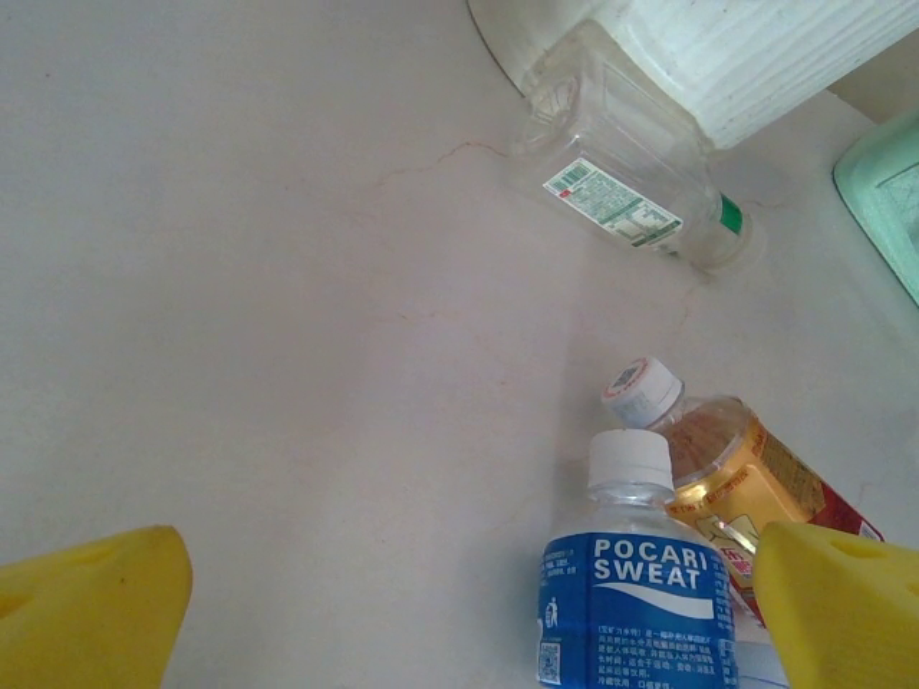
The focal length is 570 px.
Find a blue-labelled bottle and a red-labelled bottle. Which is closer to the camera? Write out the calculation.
Blue-labelled bottle: at (639, 605), depth ≈ 16.7 cm
Red-labelled bottle: at (740, 481), depth ≈ 21.8 cm
Comparison: 16.7 < 21.8
Closer to the camera: blue-labelled bottle
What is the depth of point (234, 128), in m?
0.225
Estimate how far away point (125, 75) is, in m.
0.210
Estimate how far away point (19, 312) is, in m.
0.166
